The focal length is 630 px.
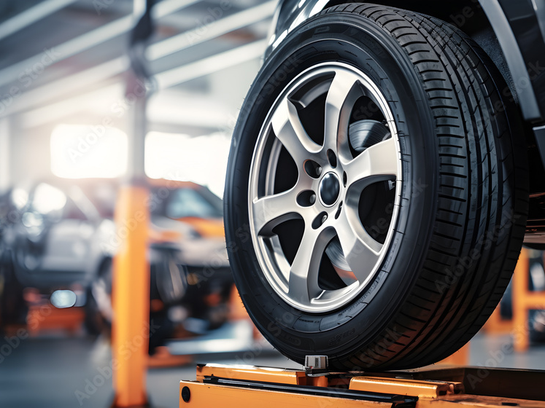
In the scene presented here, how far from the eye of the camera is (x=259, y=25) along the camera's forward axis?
24.1ft

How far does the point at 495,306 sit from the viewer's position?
1397 millimetres

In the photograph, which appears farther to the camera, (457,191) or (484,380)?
(484,380)

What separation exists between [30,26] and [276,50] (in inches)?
384

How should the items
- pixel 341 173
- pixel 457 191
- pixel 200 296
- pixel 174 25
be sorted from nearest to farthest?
1. pixel 457 191
2. pixel 341 173
3. pixel 200 296
4. pixel 174 25

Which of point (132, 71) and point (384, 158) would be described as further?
point (132, 71)

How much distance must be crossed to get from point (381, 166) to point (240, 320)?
6524 mm

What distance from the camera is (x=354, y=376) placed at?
142 cm

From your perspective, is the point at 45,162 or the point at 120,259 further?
the point at 45,162

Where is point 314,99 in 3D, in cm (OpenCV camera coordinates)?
(12, -29, 175)

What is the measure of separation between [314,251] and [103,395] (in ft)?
9.90

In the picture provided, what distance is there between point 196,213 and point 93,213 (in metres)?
0.99

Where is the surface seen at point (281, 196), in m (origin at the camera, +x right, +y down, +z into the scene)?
(0.03, -0.02, 1.72)

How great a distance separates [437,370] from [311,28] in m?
0.97

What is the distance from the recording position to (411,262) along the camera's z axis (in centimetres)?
132

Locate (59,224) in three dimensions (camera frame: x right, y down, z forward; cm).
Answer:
(-212, 20, 637)

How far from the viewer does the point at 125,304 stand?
3.97m

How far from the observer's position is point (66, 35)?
413 inches

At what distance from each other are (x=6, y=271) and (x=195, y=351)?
8.10 feet

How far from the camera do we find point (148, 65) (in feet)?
13.5

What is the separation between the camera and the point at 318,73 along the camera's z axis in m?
1.66

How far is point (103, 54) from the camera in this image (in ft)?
34.8

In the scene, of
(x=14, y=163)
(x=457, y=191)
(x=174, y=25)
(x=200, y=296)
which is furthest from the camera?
(x=14, y=163)
